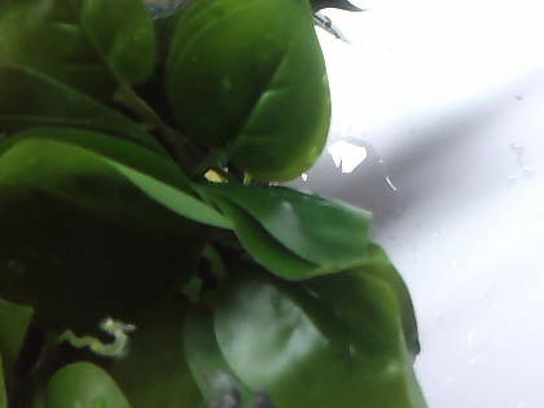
Prompt: From this vantage point, how far off is point (526,34)? (in inches) A rough figure will do. Tell me briefly.
Response: Close to 17 in.

Prompt: From this vantage point, how far off is point (16,317)? (in inches) A rough figure will do. Tell me briefly.
Response: Close to 5 in.

Prompt: From this vantage point, how far off is point (380,153)? (in inches) A rough figure will do. Tell me briefly.
Response: Close to 16 in.

Prompt: From this vantage point, how far off is point (12,183)? (in inches) A rough figure will do. Tell me briefly.
Response: Close to 5 in.

Prompt: From this vantage point, how far off is point (158,284)? (in inches) A rough figure will do. Tell me briefly.
Response: Close to 6 in.

